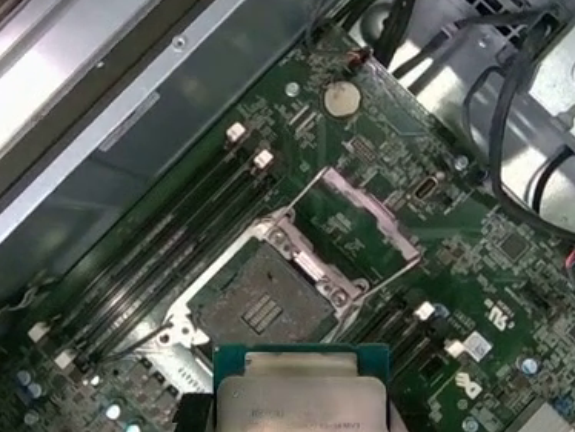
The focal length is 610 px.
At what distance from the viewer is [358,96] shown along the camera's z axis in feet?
1.08

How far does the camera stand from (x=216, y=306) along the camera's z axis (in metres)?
0.33

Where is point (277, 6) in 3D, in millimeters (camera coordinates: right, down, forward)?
(-4, -87, 251)

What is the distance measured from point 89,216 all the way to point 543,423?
25.5cm

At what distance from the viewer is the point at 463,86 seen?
0.35m

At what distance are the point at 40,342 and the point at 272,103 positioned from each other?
0.578 ft

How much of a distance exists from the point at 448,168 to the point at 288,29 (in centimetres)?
11.5

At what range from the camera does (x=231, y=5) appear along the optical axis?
0.615ft

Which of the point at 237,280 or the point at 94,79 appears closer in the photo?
the point at 94,79

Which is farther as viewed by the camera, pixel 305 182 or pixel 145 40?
pixel 305 182

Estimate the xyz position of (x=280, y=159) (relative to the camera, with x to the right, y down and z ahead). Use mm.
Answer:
(-4, -31, 334)

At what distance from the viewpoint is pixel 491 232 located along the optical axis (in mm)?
336

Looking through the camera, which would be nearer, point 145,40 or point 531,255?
point 145,40

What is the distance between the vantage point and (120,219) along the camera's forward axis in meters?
0.33

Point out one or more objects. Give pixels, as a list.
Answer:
- cpu cover [374, 211]

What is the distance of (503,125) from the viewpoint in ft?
0.93

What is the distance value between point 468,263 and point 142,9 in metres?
0.24

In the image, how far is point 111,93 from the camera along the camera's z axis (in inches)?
7.28
